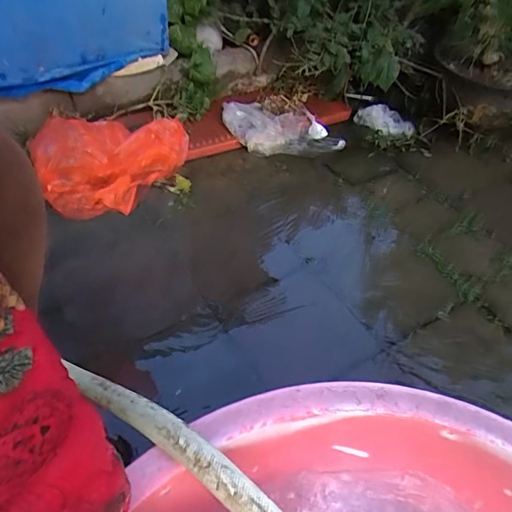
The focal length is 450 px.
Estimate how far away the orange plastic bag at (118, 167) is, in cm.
92.2
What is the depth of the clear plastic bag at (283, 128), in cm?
108.8
